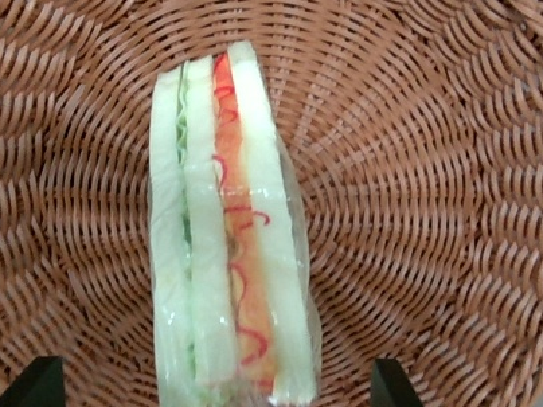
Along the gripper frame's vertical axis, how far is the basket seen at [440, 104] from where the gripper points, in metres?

It's 0.08 metres up in the gripper's frame.

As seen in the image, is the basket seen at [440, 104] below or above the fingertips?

In the image, the basket seen at [440, 104] is above the fingertips.

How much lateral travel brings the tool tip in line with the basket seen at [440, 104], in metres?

0.10 metres right.

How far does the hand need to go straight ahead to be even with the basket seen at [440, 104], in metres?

0.10 metres along the approach axis.

